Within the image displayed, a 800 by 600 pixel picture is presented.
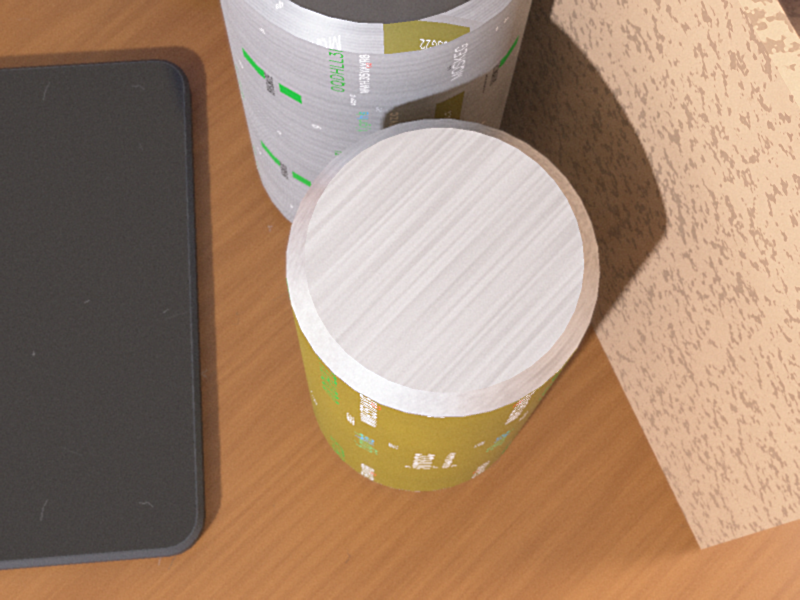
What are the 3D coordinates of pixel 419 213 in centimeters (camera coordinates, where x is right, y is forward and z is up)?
(0.4, 24.5, 1.8)

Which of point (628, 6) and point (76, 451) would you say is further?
point (76, 451)

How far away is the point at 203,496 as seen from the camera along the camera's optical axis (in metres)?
0.342

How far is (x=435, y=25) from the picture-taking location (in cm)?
24.3

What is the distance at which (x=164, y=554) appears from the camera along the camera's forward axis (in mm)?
336

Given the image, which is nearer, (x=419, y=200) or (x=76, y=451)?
(x=419, y=200)

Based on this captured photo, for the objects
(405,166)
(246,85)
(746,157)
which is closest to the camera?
(746,157)

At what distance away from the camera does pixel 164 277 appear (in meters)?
0.358

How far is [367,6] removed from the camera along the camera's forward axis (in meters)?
0.232

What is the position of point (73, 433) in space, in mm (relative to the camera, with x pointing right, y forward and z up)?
(-96, 343, -39)

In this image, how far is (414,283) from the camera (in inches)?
9.46

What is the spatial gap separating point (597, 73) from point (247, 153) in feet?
0.451

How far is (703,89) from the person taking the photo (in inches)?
9.16

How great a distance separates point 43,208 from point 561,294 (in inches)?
7.52

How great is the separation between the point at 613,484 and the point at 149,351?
14.5 cm

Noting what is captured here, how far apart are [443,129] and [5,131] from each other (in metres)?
0.181

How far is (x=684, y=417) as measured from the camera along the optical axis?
31.7cm

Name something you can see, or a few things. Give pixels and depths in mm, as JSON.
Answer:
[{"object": "can", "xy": [437, 297], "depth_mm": 240}]
